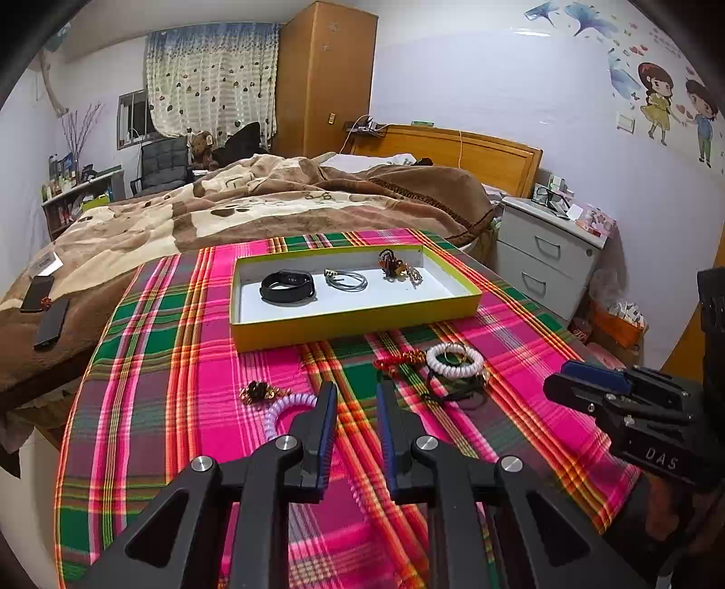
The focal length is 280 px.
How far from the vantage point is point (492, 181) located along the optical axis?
1.178m

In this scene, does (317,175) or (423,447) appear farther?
(317,175)

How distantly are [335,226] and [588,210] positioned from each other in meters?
1.021

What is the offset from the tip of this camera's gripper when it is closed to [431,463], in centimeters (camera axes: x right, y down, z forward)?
(2.1, 0.8, -5.9)

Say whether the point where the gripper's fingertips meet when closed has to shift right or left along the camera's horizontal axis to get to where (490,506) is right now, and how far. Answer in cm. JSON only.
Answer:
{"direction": "right", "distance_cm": 3.9}

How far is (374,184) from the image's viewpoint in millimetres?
1066

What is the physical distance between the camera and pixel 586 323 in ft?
2.840

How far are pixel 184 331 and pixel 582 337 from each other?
1.258 metres

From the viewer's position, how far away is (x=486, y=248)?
94.2 cm

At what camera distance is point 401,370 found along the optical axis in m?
0.250

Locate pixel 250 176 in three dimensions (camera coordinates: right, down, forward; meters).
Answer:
(-0.538, -0.691, 1.178)

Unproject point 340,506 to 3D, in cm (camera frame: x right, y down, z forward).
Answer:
(-1.2, 11.9, 14.5)

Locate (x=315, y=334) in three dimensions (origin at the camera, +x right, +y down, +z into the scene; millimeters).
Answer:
(-42, 17, 262)

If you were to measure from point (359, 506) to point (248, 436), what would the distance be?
92 millimetres

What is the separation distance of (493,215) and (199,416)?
1050 millimetres

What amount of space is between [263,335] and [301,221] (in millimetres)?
589

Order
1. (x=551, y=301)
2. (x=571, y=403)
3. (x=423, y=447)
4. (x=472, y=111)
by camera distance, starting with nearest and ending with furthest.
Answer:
(x=423, y=447) < (x=571, y=403) < (x=551, y=301) < (x=472, y=111)

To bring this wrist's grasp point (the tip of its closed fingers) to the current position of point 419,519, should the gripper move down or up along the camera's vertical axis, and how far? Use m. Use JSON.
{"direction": "down", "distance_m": 0.093}

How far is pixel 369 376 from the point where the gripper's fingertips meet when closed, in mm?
112

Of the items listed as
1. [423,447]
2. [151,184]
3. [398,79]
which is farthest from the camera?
[151,184]

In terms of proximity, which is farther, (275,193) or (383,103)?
(383,103)

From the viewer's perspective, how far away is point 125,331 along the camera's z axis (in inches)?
9.60

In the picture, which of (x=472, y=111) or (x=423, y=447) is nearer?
(x=423, y=447)

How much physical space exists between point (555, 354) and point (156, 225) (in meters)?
1.017

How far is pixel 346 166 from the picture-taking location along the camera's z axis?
60.97 inches

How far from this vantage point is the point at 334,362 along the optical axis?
25.1 cm

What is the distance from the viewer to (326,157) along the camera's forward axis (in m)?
1.801
